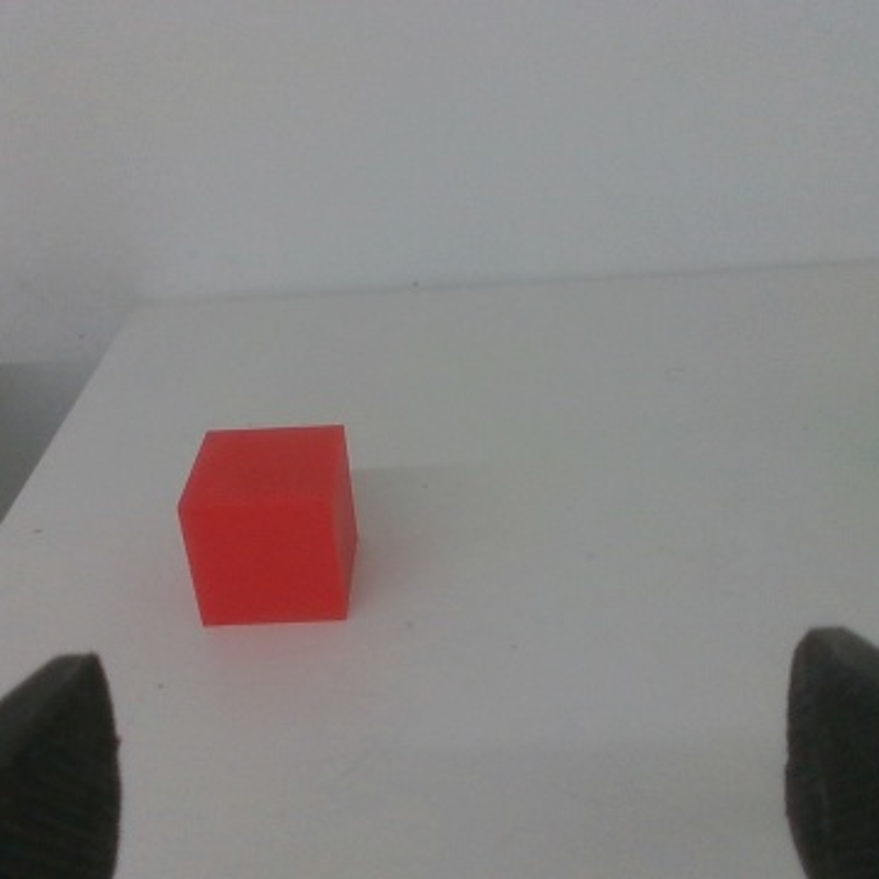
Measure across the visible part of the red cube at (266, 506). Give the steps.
Real size ≈ 6.8 cm
Edges: (263, 431), (271, 621)
Size in pixels = sqrt((271 - 263)^2 + (621 - 431)^2) = 190 px
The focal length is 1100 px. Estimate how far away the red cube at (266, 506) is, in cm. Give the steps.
Depth = focal length * real size / size in pixels = 1100 * 6.8 / 190 = 39.4 cm
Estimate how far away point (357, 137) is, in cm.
60.6
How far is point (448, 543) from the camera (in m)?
0.429
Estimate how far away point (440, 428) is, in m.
0.510
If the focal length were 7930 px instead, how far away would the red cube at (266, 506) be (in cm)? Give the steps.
Depth = focal length * real size / size in pixels = 7930 * 6.8 / 190 = 283.8 cm
